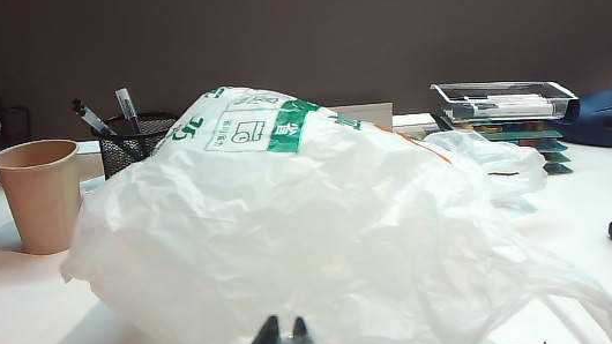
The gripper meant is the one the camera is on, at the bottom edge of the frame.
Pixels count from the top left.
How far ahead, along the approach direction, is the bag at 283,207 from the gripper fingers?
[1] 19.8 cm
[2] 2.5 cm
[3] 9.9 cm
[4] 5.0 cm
[1] 19.8 cm

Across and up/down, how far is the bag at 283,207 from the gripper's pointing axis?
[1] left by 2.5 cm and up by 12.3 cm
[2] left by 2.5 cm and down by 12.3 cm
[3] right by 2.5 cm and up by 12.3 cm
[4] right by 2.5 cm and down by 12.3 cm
[2] left by 2.5 cm and down by 12.3 cm

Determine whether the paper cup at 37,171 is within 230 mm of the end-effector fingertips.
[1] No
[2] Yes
[1] No

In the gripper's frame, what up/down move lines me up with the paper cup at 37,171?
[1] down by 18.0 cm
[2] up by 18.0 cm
[1] down by 18.0 cm

